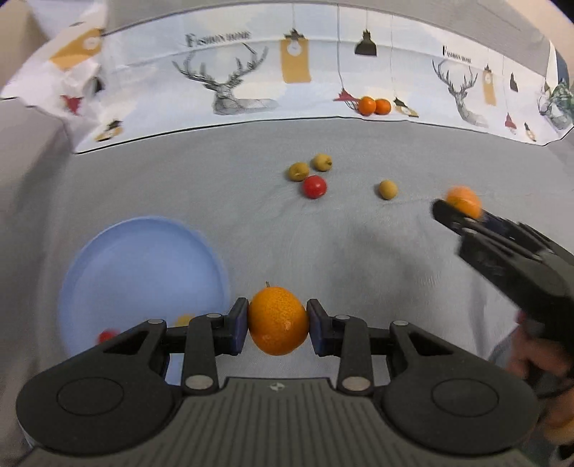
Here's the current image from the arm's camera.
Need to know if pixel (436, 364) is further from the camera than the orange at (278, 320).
No
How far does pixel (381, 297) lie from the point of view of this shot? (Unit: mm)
278 millimetres
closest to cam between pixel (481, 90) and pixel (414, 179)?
Pixel (414, 179)
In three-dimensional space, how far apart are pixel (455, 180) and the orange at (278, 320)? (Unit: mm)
432 millimetres
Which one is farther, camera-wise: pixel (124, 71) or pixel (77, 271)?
Pixel (124, 71)
